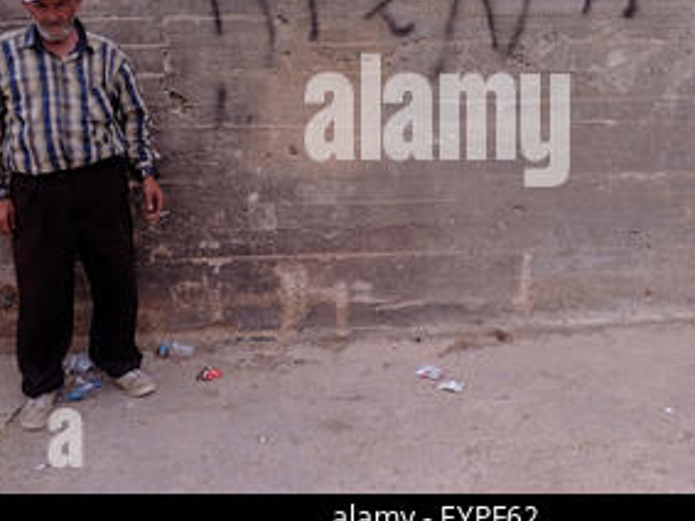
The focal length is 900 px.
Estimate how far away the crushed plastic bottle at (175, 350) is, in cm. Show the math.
Opposite edges: (156, 349), (194, 349)
Physical size ≈ 17.0 cm
Size in pixels = 194 − 156 = 38 px
Distance from the camera = focal length × physical size ÷ size in pixels = 900 × 17.0 ÷ 38 = 402.6 cm
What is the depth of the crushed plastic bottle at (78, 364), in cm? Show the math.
Opposite edges: (62, 365), (93, 365)
Physical size ≈ 13.2 cm
Size in pixels = 93 − 62 = 31 px
Distance from the camera = focal length × physical size ÷ size in pixels = 900 × 13.2 ÷ 31 = 383.2 cm
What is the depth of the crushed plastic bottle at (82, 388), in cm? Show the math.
Opposite edges: (66, 389), (100, 388)
Physical size ≈ 13.9 cm
Size in pixels = √((100 − 66)² + (389 − 388)²) = 34 px
Distance from the camera = focal length × physical size ÷ size in pixels = 900 × 13.9 ÷ 34 = 367.9 cm
